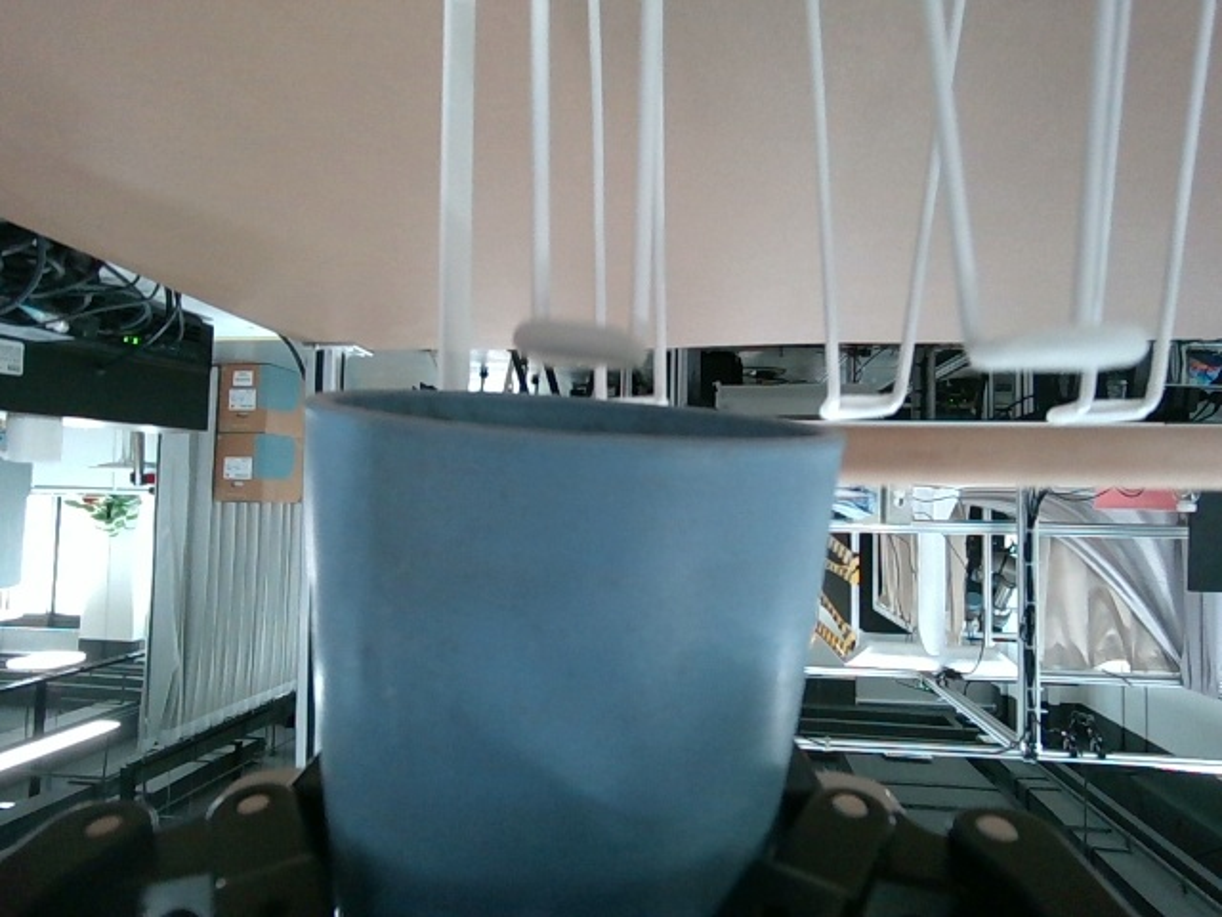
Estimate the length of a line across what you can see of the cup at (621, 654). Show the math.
Actual size ~ 6.7 cm
Endpoints: (316, 654), (804, 654)
Apparent size = 804 - 316 = 488 px
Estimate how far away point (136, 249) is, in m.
0.551
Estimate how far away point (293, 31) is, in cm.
29.1
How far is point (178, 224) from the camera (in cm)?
49.7
